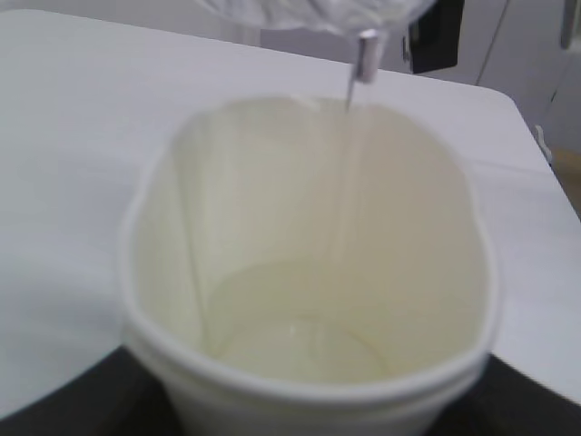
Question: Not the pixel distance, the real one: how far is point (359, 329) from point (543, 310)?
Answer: 0.106 m

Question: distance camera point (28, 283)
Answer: 0.201 m

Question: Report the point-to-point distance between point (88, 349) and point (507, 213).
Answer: 0.250 m

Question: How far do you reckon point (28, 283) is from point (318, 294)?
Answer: 0.130 m

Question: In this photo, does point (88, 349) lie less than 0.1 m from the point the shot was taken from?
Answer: no

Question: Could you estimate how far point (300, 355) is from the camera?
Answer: 0.173 m

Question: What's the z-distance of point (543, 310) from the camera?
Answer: 0.222 m

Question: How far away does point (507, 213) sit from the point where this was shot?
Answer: 0.288 m

